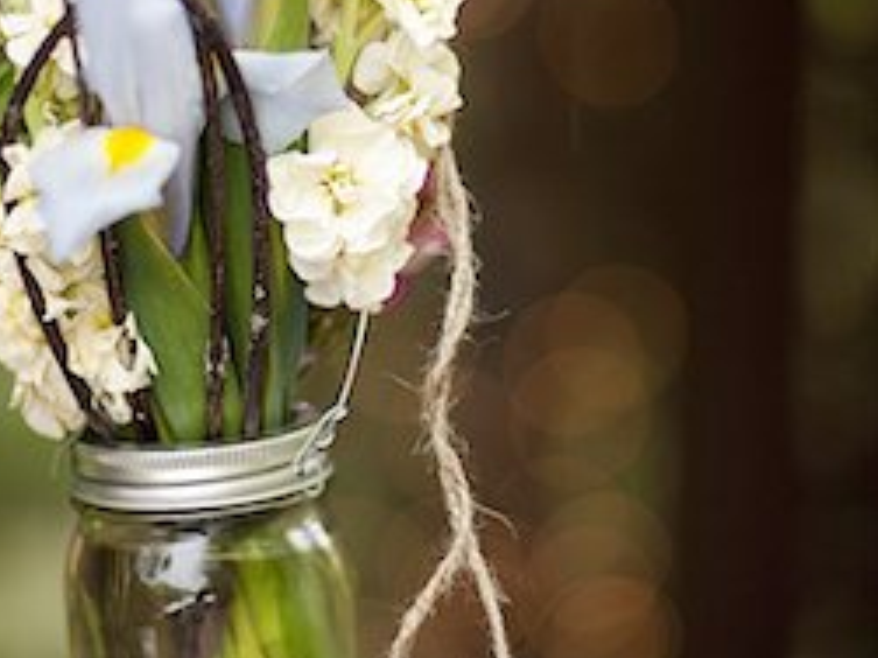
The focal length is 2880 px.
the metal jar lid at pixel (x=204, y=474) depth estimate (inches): 30.8
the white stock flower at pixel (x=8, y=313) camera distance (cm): 78.8
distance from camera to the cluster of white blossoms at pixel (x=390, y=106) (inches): 30.7
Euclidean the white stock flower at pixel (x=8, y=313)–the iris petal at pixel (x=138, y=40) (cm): 9.1
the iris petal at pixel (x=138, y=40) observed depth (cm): 74.7
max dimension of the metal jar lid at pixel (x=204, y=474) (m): 0.070
